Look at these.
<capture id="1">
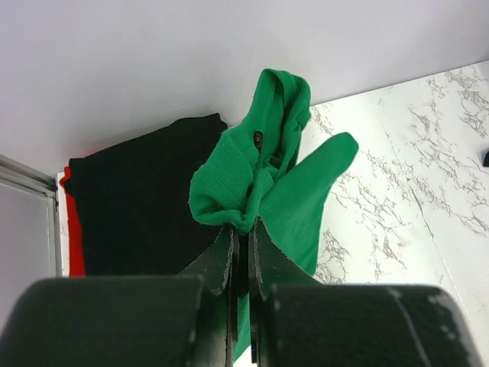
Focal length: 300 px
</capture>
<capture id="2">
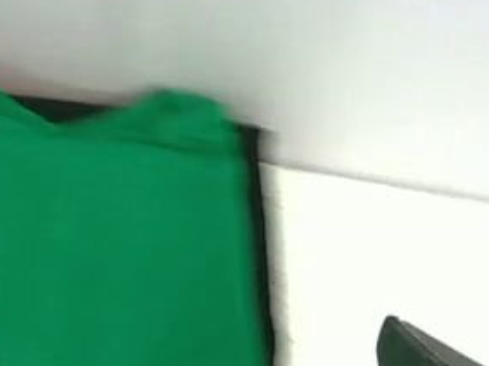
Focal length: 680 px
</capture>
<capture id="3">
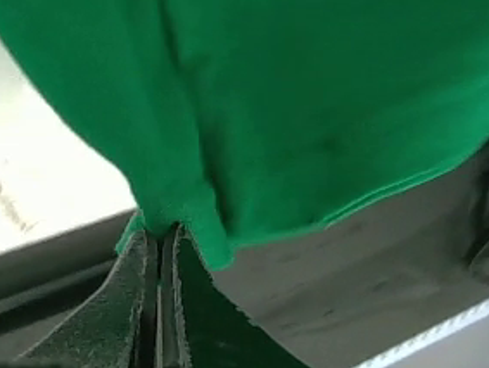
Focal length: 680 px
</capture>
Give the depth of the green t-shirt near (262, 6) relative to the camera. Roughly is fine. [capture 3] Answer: approximately 0.21 meters
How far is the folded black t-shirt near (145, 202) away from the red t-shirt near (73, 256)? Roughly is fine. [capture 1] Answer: approximately 0.14 meters
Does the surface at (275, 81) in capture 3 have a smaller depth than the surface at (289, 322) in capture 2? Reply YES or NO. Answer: YES
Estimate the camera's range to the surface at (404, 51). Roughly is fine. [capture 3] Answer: approximately 0.20 meters
